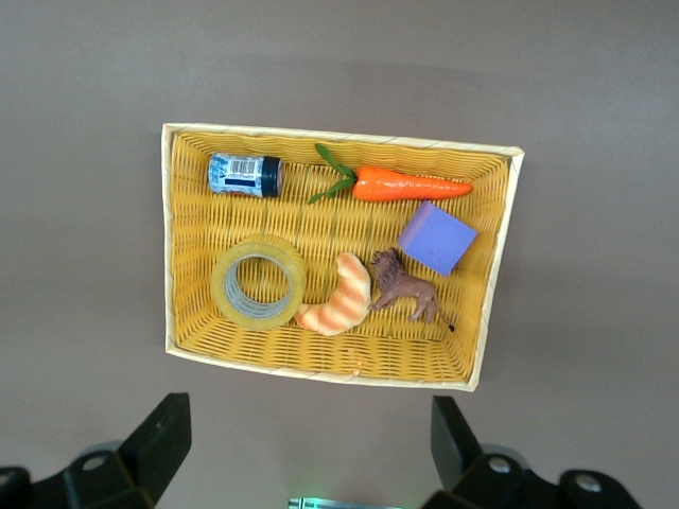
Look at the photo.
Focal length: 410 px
<question>The yellow basket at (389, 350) sits on which side of the fingers, left or right?</question>
<answer>right</answer>
<question>The tape sits on which side of the fingers, left or right?</question>
<answer>left</answer>
<question>What is the depth gap between the gripper fingertips and the tape, along the approach direction only in cm?</question>
<answer>34.2 centimetres</answer>
<question>What is the projected distance from the fingertips to the yellow basket along the approach direction in cm?</question>
<answer>36.1 centimetres</answer>
